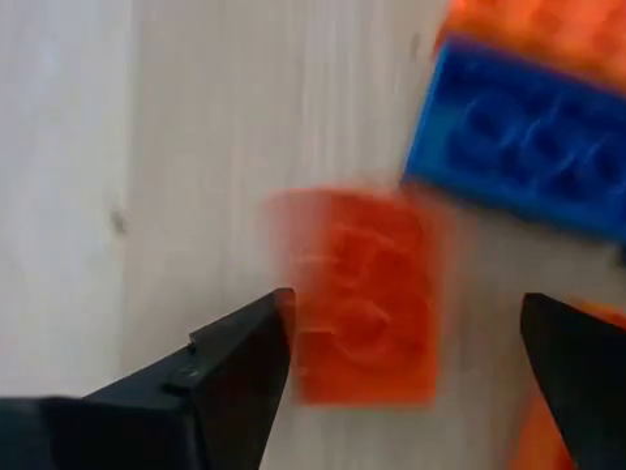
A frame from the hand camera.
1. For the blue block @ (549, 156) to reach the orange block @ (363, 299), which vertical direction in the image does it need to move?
down
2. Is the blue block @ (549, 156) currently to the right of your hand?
Yes
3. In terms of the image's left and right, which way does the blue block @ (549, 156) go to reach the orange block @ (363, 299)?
left
